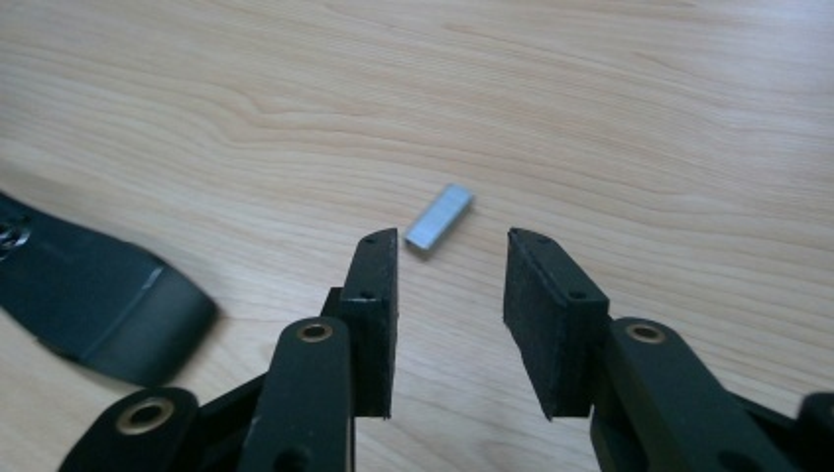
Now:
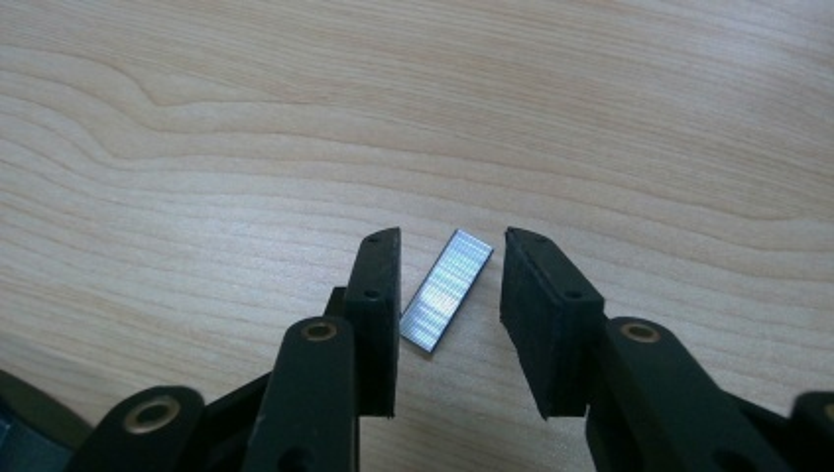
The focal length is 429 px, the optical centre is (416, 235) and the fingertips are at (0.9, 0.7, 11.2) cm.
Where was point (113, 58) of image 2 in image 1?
[238, 86]
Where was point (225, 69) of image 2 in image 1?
[309, 94]
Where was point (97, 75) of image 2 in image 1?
[226, 95]
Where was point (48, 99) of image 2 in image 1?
[195, 107]
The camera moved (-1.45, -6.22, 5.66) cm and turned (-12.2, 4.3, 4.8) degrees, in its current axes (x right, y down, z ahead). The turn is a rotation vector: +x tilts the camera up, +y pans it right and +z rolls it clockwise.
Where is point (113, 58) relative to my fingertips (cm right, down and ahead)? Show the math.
Same point in image 1: (238, 86)
Lens distortion: small
Without the rotation = (238, 86) rotated by (12.2, -4.3, -4.8) degrees = (160, -15)
Disparity in y = -15 − 58 = -73 px
Pixels from centre = -15 − 235 = -250 px
Depth = (focal length × move down − pixels from centre × move ahead) / disparity = (429 × (-6.22) − (-250) × 5.66) / (-73) = (-2668.38 − (-1415)) / (-73) = -1253.38 / (-73) = 17.2 cm
Right of the camera ≈ -12.3 cm
Down from the camera ≈ -7.2 cm
Offset = (right, down, depth) − fingertips = (-12.3, -7.2, 17.2) − (0.9, 0.7, 11.2) = (-13.2, -7.9, 6.0) cm
If I closed now, would that point be between the fingertips? no
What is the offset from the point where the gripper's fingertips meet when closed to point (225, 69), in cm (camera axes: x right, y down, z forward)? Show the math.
Same point in image 1: (309, 94)
Lens distortion: small
Without the rotation = (309, 94) rotated by (12.2, -4.3, -4.8) degrees = (244, -9)
Disparity in y = -9 − 69 = -78 px
Pixels from centre = -9 − 235 = -244 px
Depth = (focal length × move down − pixels from centre × move ahead) / disparity = (429 × (-6.22) − (-244) × 5.66) / (-78) = (-2668.38 − (-1381.04)) / (-78) = -1287.34 / (-78) = 16.5 cm
Right of the camera = (x − centre x) × depth / focal length = (225 − 416) × 16.5 / 429 = -7.3 cm
Down from the camera = (y − centre y) × depth / focal length = (69 − 235) × 16.5 / 429 = -6.4 cm
Offset = (right, down, depth) − fingertips = (-7.3, -6.4, 16.5) − (0.9, 0.7, 11.2) = (-8.2, -7.1, 5.3) cm
If I closed now, would that point be between the fingertips? no
